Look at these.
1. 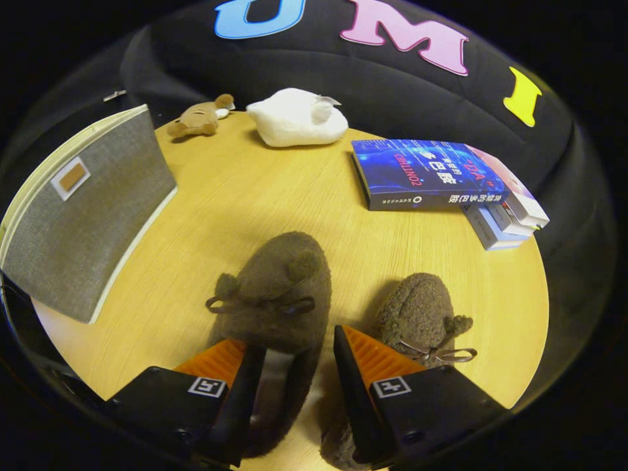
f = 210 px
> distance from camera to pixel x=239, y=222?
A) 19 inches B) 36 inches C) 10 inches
C) 10 inches
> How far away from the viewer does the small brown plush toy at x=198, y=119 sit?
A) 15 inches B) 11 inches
A) 15 inches
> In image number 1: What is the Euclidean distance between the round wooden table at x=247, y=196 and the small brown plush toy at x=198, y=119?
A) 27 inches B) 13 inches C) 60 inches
B) 13 inches
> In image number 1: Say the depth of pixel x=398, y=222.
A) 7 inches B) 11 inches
B) 11 inches
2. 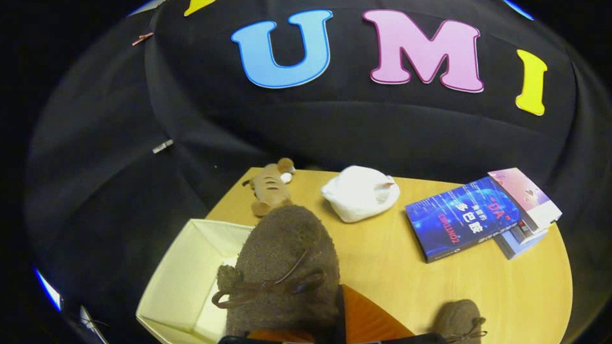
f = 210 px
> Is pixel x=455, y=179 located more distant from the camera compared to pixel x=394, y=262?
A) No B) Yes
B) Yes
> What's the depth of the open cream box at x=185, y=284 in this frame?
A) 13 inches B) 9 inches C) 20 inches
A) 13 inches
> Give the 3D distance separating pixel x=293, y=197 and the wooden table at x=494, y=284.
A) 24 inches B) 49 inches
A) 24 inches
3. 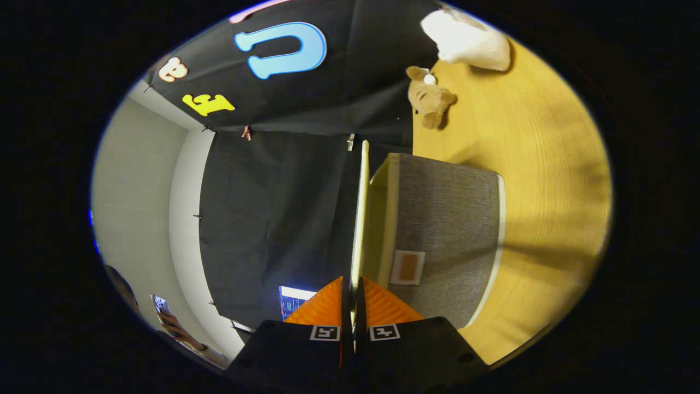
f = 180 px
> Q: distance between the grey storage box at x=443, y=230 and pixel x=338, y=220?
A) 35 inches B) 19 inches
A) 35 inches
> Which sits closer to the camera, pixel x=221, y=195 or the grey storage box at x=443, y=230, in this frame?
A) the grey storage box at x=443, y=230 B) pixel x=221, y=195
A) the grey storage box at x=443, y=230
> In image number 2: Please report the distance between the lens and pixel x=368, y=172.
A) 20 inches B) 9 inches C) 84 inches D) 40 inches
A) 20 inches
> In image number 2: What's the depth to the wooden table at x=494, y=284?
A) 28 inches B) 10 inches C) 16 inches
B) 10 inches
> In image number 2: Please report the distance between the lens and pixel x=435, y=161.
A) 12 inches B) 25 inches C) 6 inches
B) 25 inches
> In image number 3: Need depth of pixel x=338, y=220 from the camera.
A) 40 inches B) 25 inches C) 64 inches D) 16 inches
A) 40 inches
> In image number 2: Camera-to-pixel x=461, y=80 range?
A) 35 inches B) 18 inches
B) 18 inches
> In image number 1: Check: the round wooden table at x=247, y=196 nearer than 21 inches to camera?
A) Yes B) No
A) Yes
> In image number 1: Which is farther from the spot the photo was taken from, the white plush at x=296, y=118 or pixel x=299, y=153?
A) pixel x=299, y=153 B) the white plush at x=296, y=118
A) pixel x=299, y=153
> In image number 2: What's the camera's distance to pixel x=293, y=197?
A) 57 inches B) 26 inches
B) 26 inches
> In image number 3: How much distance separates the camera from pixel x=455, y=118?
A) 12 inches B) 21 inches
A) 12 inches
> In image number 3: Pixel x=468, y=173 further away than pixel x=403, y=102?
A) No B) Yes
A) No
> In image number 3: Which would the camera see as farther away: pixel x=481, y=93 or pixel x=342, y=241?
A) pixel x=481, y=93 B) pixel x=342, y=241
B) pixel x=342, y=241
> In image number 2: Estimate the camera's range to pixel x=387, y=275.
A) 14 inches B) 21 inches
A) 14 inches
